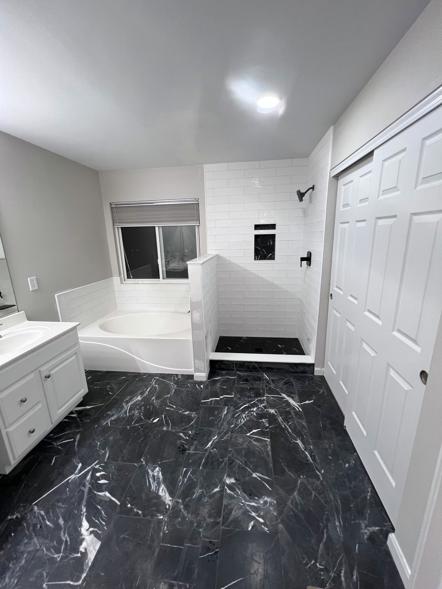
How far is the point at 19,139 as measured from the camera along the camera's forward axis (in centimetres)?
216

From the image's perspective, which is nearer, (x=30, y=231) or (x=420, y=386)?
(x=420, y=386)

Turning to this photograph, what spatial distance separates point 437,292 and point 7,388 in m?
2.38

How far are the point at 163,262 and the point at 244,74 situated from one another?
253 cm

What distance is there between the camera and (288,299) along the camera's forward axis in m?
3.38

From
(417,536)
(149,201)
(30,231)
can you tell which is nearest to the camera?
(417,536)

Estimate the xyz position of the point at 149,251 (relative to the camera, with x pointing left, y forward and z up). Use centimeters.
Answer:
(108, 357, 64)

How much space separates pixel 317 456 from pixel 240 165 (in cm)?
315

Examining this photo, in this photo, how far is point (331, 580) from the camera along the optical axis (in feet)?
3.45

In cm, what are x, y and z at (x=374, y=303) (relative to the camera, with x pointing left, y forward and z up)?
(-94, 145, -6)

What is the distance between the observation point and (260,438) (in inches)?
70.8

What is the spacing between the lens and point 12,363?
1.53 meters

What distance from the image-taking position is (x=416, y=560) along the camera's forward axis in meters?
0.95

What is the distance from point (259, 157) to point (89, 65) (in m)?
2.06

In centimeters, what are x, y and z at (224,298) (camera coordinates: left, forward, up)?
(-5, 350, -7)

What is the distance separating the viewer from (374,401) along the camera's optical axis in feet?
4.71

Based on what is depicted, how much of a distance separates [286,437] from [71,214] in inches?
126

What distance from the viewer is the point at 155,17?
1011 mm

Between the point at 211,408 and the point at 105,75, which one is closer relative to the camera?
the point at 105,75

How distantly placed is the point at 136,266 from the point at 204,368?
79.8 inches

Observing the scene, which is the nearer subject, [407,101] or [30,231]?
[407,101]

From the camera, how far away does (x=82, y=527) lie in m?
1.27

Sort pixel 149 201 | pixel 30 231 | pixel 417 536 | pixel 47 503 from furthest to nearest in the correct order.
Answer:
pixel 149 201
pixel 30 231
pixel 47 503
pixel 417 536
